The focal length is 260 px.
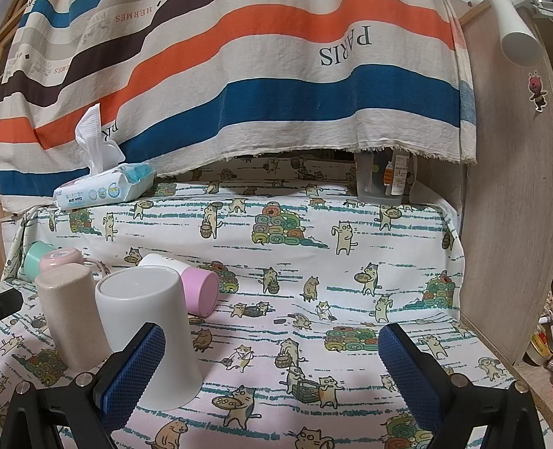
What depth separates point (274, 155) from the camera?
1.698ft

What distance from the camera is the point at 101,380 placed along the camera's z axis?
5.6cm

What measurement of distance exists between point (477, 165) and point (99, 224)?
0.64m

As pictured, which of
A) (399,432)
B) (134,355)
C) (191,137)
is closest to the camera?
(134,355)

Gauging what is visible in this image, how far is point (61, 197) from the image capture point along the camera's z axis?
37.8cm

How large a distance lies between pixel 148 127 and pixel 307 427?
0.52 metres

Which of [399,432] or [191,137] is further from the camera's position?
[191,137]

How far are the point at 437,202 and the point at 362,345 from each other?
269 millimetres

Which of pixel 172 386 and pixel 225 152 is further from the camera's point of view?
pixel 225 152

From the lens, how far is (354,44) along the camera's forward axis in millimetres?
279

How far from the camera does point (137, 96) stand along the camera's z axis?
15.84 inches

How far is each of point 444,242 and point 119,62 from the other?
72.2 cm

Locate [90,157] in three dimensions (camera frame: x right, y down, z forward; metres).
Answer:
(-0.356, -0.139, 0.392)

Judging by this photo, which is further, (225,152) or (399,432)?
(225,152)

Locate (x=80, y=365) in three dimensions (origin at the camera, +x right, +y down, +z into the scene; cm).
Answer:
(-20.8, 14.2, 18.0)

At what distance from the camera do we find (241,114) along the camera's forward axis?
0.33 m

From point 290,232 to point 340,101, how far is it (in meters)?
0.22

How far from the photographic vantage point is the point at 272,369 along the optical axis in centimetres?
22.8

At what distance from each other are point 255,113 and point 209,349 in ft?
0.99

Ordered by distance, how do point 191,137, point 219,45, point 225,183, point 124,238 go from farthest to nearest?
point 225,183 > point 191,137 > point 124,238 > point 219,45

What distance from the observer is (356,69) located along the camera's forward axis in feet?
0.94

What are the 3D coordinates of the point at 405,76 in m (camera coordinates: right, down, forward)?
(0.167, -0.199, 0.267)

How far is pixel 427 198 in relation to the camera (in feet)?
1.26
